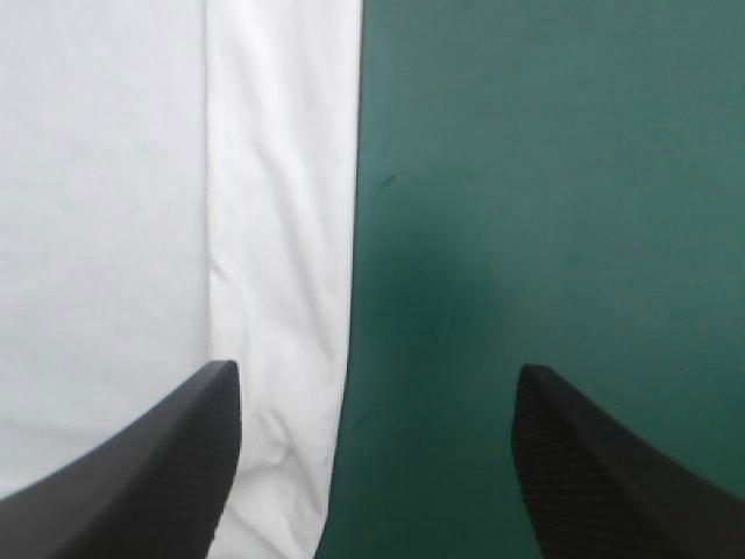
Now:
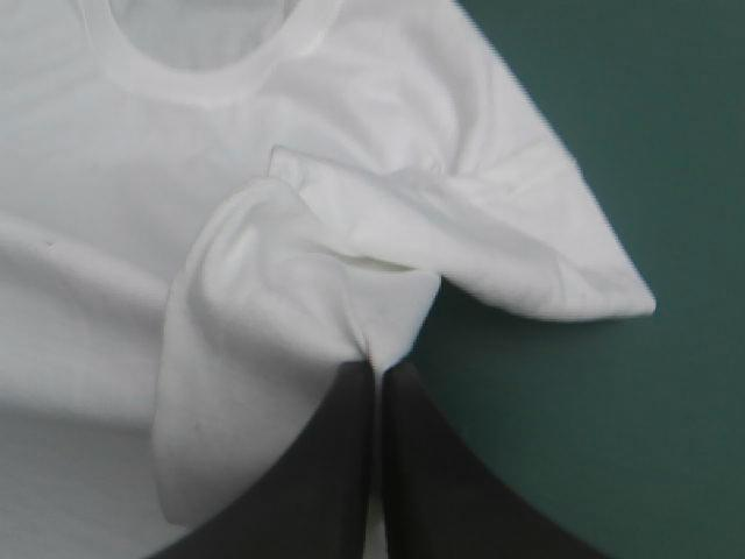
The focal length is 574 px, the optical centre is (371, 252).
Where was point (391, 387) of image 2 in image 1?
on the gripper
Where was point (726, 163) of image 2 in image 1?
out of view
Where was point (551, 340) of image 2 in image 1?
out of view
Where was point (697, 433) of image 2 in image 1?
out of view
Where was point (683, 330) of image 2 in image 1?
out of view
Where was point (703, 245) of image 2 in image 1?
out of view
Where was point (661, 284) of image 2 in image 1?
out of view
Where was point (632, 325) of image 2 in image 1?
out of view
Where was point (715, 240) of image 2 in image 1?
out of view
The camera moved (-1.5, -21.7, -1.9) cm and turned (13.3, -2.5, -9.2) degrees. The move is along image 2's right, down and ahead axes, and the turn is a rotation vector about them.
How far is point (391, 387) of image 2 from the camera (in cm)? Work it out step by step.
In image 1: it moves with the camera, so can't triangulate
Estimated depth: about 10.5 cm
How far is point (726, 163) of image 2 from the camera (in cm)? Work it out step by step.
In image 1: out of view, so can't triangulate
Estimated depth: about 31.3 cm
